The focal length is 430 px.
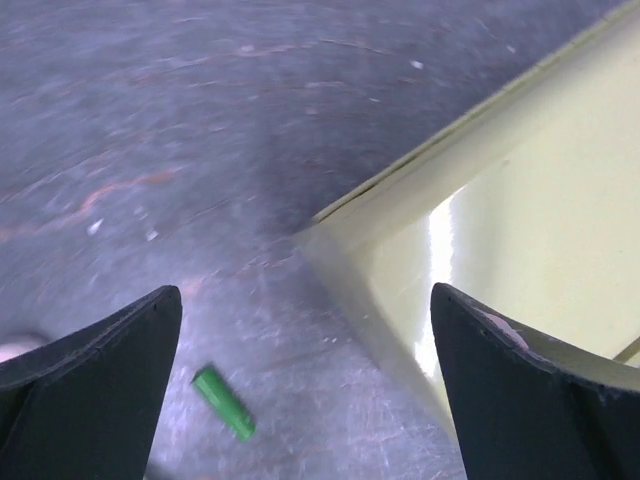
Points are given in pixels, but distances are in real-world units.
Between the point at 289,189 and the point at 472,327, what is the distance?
0.954 feet

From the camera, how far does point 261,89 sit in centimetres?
38.5

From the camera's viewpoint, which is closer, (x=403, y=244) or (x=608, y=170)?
(x=403, y=244)

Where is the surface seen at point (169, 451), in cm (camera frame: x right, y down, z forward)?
(-13.0, 18.2, 36.7)

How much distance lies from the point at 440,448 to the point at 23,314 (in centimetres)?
38.6

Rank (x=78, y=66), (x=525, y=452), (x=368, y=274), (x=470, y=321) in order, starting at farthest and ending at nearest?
1. (x=78, y=66)
2. (x=368, y=274)
3. (x=470, y=321)
4. (x=525, y=452)

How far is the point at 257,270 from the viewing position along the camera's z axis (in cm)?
38.1

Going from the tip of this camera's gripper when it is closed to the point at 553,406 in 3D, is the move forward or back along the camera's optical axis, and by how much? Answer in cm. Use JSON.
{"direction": "back", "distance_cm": 7.2}

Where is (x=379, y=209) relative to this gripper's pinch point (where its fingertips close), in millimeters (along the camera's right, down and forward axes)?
(32, -33, 49)

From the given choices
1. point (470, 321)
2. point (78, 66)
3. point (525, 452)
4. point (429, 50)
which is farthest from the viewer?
point (429, 50)

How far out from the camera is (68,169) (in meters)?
0.360

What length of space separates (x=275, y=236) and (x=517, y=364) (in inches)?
12.09

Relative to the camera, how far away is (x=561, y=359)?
85mm

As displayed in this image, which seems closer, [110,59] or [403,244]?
[403,244]

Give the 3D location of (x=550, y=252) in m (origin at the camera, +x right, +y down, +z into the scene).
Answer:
(0.113, 0.006, 0.214)

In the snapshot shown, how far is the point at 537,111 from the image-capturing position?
0.675 feet

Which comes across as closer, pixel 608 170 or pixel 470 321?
pixel 470 321

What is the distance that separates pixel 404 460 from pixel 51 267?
0.355m

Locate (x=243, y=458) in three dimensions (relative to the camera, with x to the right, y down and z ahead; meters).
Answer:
(-0.067, 0.192, 0.376)

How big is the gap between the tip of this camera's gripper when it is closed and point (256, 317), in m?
0.242

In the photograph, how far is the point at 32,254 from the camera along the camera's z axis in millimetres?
354

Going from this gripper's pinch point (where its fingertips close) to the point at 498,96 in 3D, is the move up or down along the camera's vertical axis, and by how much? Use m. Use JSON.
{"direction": "up", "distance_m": 0.092}

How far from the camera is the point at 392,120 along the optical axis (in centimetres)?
40.3

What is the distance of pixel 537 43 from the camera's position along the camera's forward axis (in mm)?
426

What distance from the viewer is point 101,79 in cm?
36.5

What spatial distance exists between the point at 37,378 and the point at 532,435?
9.1 cm

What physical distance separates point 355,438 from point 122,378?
0.336 meters
